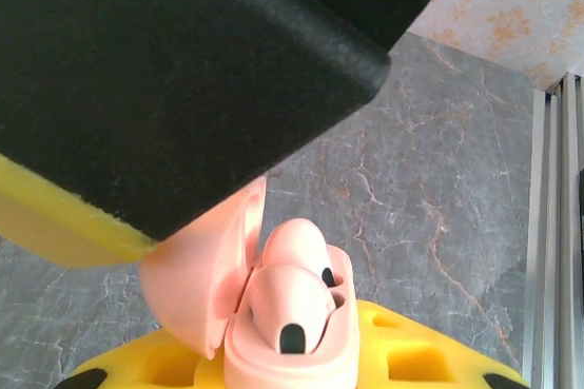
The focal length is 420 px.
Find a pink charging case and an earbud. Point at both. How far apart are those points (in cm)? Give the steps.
Pink charging case: at (215, 294), depth ≈ 5.9 cm
Earbud: at (290, 303), depth ≈ 5.6 cm
Gap in the image plane ≈ 1.1 cm
Depth gap = 5.9 − 5.6 = 0.3 cm
Total distance = √(gap in the image plane² + depth gap²) = √(1.1² + 0.3²) = 1.1 cm
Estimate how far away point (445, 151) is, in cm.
43.7
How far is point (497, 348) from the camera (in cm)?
29.8
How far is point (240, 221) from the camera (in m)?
0.067
